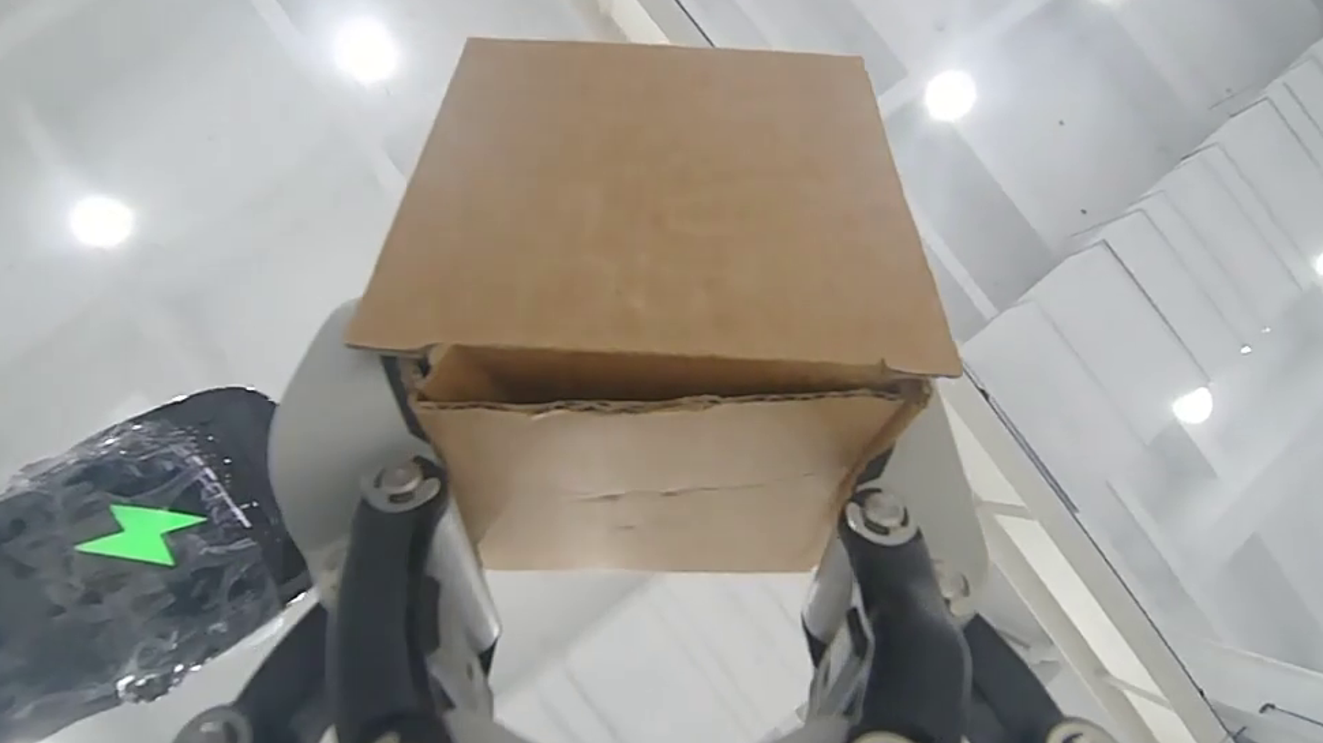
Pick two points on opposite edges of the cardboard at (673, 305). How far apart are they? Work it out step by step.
Actual size ≈ 8.2 cm
Endpoints: (361, 303), (942, 308)
Apparent size = √((942 − 361)² + (308 − 303)²) = 581 px
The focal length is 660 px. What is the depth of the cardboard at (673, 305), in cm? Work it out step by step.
Depth = focal length × actual size ÷ apparent size = 660 × 8.2 ÷ 581 = 9.3 cm
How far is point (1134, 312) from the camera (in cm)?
376.8
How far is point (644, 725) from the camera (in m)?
3.286
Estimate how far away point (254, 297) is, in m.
3.974
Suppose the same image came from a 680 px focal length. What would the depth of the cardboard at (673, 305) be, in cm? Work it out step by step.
Depth = focal length × actual size ÷ apparent size = 680 × 8.2 ÷ 581 = 9.6 cm
